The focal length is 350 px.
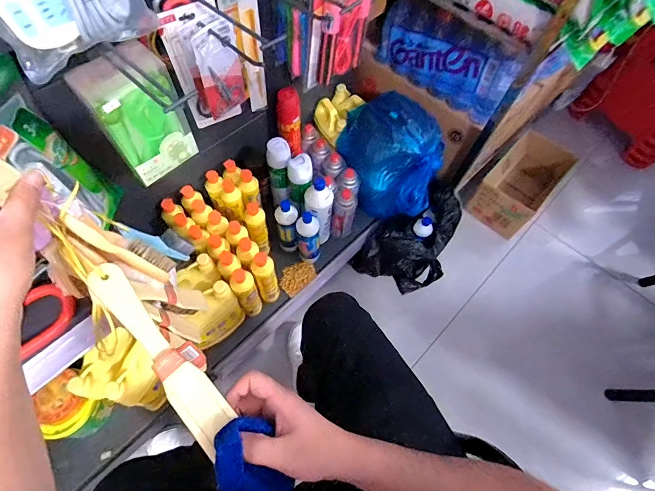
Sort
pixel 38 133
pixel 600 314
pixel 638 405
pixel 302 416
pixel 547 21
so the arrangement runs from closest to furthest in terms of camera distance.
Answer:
1. pixel 302 416
2. pixel 38 133
3. pixel 547 21
4. pixel 638 405
5. pixel 600 314

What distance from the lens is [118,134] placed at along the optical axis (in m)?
0.486

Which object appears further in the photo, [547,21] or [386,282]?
[386,282]

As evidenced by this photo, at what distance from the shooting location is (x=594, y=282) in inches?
49.19

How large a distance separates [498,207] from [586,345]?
0.620 metres

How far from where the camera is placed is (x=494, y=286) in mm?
1415

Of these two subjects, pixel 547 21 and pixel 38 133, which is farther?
pixel 547 21

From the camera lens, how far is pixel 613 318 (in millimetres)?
1257

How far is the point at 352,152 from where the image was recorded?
0.983m

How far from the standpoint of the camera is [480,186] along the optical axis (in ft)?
3.963

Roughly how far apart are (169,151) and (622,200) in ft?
7.206

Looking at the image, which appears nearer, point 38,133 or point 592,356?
point 38,133

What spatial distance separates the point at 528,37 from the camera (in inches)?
29.57

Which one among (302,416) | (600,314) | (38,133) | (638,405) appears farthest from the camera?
(600,314)

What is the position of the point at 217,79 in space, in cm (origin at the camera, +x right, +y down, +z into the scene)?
(-17.2, -25.7, 52.9)

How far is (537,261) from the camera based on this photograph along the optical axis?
129.4cm

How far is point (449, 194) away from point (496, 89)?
1.012 ft

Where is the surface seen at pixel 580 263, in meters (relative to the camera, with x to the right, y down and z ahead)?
(0.874, 0.059, 1.275)

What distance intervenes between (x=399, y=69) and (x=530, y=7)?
0.389m

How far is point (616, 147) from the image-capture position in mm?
1455

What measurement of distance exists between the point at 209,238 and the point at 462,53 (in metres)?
0.770

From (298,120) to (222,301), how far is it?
20.09 inches

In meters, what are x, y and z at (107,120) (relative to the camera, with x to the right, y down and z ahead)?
(-0.297, -0.168, 0.454)
